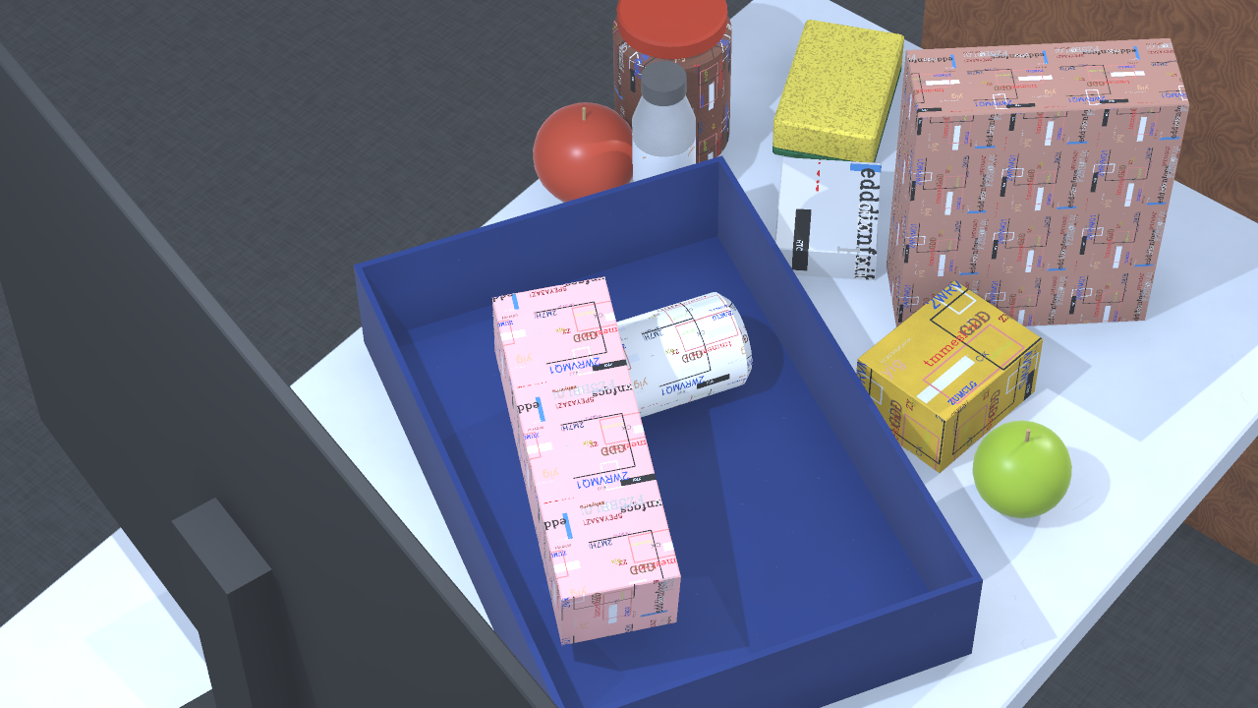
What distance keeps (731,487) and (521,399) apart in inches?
6.91

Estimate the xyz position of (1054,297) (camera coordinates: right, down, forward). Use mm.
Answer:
(281, -37, 1687)

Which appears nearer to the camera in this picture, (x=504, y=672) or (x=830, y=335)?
(x=504, y=672)

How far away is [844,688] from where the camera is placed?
150.7 centimetres

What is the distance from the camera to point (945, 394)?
1600 mm

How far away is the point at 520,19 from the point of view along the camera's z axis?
9.459ft

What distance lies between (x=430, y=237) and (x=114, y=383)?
4.333ft

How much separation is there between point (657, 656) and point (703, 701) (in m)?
0.084

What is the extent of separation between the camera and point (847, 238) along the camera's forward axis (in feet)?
5.669

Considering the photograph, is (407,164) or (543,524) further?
(407,164)

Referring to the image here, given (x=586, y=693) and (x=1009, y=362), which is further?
(x=1009, y=362)

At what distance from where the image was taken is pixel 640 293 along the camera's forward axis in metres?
1.728

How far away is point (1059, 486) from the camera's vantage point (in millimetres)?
1571

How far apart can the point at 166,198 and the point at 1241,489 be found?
3.779 feet

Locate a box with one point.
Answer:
(950, 374)

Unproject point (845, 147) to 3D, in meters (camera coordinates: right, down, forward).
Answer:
(0.152, -0.145, 1.795)

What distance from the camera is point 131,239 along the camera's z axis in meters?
1.175

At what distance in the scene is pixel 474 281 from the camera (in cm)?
170.0
